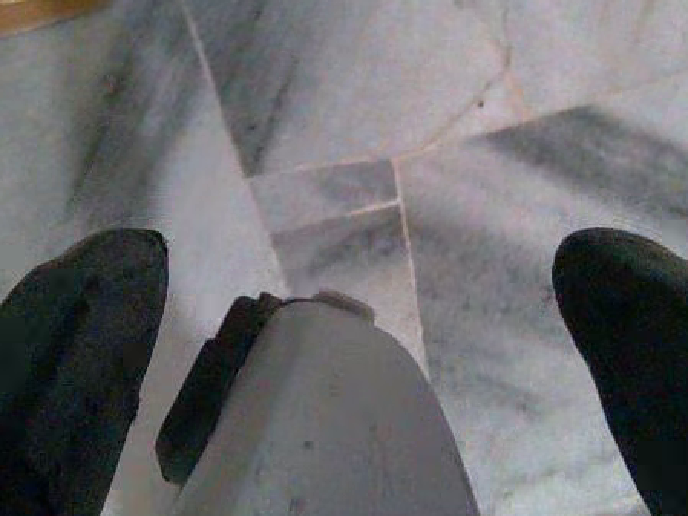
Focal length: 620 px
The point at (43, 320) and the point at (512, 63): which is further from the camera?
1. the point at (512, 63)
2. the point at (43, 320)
1
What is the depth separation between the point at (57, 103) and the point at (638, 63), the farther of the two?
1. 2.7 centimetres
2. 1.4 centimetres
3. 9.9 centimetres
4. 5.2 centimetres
3
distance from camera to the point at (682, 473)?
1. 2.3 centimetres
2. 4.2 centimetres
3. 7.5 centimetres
3
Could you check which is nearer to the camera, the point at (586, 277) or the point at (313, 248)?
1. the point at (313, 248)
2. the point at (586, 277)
2
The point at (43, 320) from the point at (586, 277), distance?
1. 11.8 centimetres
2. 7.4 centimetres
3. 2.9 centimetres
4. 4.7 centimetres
2
